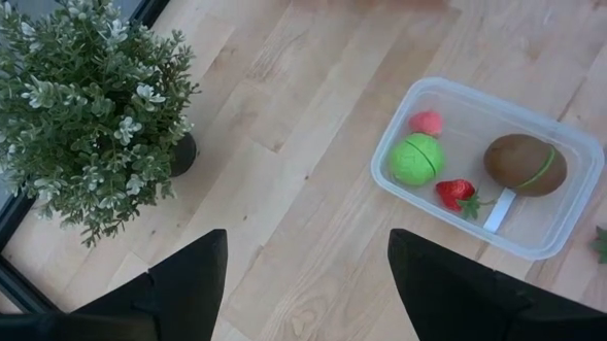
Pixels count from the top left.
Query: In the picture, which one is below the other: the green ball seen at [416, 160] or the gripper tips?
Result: the gripper tips
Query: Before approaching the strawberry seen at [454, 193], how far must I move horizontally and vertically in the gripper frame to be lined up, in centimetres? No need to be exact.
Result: right: 16, then down: 6
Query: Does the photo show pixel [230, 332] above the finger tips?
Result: no
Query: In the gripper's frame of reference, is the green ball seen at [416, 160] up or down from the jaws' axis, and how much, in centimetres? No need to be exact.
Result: down: 3
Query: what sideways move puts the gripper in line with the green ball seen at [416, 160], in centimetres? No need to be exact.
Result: right: 12
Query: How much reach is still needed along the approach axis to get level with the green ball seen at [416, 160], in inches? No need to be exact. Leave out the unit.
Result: 9
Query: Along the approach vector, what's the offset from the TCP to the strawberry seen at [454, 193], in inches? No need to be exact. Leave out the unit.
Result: 8
